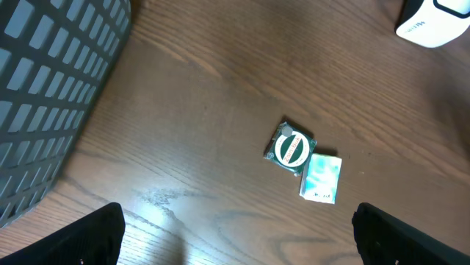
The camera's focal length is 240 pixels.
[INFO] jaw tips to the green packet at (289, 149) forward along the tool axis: 25.7 cm
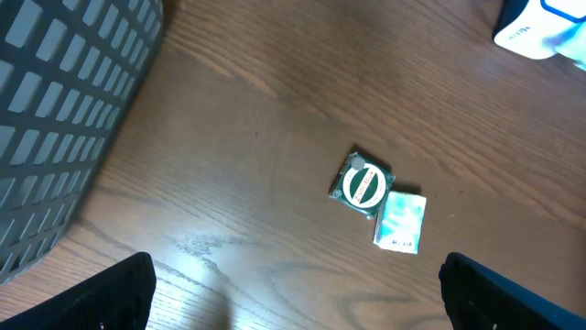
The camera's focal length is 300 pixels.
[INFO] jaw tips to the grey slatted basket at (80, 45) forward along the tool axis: 15.5 cm
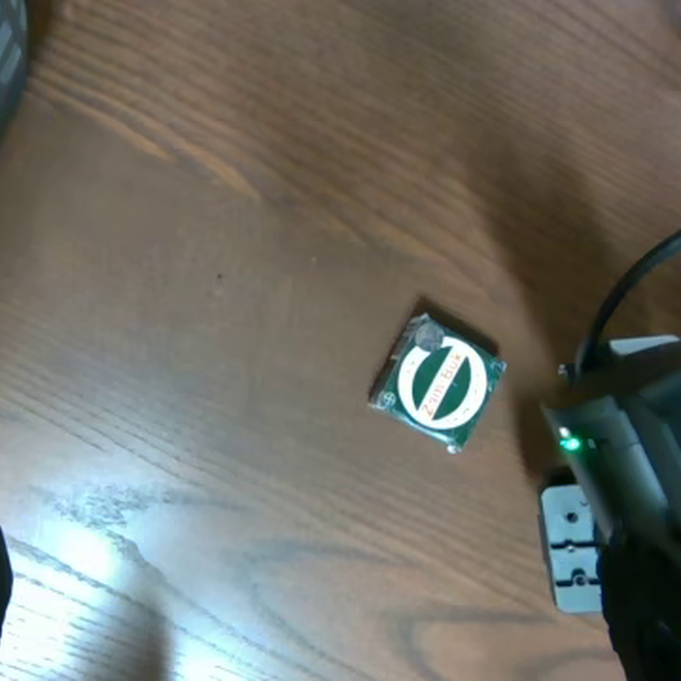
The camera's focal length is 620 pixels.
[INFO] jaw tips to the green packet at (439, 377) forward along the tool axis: 25.9 cm
